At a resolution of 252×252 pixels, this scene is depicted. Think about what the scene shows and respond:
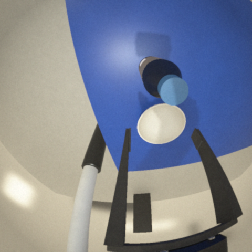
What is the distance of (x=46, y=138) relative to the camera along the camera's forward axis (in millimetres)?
1645

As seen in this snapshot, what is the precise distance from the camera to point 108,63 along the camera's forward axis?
22.0cm

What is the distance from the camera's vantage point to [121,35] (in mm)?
181

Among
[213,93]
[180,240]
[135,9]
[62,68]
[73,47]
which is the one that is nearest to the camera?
[180,240]

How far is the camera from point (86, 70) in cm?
23.0

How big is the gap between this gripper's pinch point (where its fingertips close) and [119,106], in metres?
0.181

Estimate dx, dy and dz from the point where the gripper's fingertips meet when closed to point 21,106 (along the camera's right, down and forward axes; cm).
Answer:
(-175.3, -31.8, 112.3)

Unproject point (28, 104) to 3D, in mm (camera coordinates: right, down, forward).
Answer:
(-1472, -319, 1229)

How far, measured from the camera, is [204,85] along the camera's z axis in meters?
0.231

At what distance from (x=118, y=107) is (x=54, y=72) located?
117.0 centimetres

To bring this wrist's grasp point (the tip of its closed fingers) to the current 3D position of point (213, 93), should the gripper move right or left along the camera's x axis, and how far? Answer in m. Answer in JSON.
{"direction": "right", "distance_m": 0.202}

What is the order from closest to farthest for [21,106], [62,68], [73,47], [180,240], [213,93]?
[180,240] → [213,93] → [73,47] → [62,68] → [21,106]

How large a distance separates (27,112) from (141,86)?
1.926 m

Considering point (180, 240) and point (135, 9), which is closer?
point (180, 240)

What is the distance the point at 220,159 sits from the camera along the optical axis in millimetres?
1847

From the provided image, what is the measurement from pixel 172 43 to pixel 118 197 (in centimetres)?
27.4

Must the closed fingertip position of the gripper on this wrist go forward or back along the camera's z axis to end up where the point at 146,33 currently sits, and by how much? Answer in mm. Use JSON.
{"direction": "forward", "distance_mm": 47}

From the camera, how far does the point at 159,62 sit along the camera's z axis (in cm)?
11.8

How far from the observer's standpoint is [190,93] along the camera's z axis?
25.0 centimetres

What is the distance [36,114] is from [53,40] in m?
1.096

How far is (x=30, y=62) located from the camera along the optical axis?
34.02 inches

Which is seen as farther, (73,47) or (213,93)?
(73,47)

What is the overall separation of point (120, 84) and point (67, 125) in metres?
1.433

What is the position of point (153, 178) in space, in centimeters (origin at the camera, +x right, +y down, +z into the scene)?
(58.6, 114.5, 223.1)

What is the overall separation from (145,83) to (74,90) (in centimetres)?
119.9

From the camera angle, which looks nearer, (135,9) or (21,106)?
(135,9)

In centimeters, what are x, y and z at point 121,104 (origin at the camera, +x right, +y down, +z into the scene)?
(-1.3, -5.5, 28.3)
